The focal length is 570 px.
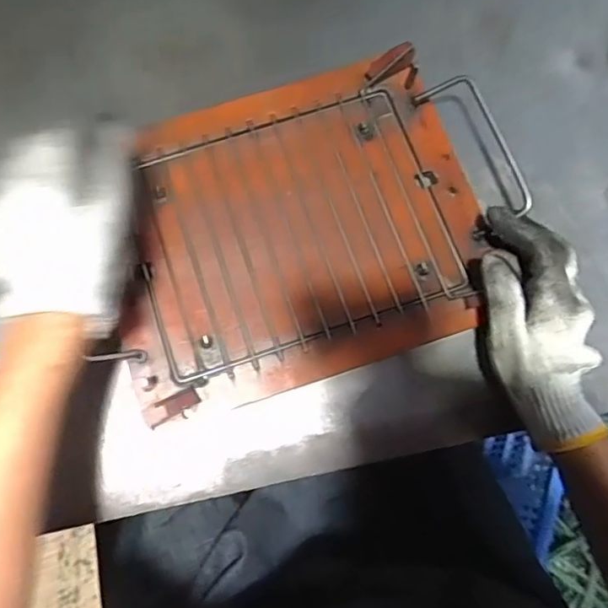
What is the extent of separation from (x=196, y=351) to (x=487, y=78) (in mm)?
349

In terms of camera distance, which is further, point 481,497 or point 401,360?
point 481,497

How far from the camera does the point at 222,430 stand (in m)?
0.431

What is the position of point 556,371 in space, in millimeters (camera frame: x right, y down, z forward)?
(168, 45, 400)

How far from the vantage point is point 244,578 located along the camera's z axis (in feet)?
1.551

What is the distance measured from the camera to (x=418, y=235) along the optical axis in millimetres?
466

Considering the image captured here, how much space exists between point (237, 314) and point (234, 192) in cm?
10.2

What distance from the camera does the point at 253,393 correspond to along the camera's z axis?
1.422 ft

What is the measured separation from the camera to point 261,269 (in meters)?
0.452

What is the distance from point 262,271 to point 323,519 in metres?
0.236

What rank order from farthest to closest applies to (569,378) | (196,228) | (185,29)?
(185,29)
(196,228)
(569,378)

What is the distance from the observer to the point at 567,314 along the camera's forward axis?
40.0 cm

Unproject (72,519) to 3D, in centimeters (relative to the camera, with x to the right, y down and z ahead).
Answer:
(-18.1, 16.8, 43.9)

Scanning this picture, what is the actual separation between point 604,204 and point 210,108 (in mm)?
340

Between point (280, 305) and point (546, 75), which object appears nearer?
point (280, 305)

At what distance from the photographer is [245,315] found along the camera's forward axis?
0.442 meters

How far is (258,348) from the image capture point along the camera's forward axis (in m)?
0.438

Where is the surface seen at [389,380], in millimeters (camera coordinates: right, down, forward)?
(65, 59, 454)

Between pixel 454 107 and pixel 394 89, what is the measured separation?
56mm

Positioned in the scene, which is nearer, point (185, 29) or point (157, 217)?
point (157, 217)

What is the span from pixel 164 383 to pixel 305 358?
10.9 cm

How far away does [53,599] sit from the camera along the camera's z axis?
3.418 ft

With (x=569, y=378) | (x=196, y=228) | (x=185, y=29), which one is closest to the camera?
(x=569, y=378)
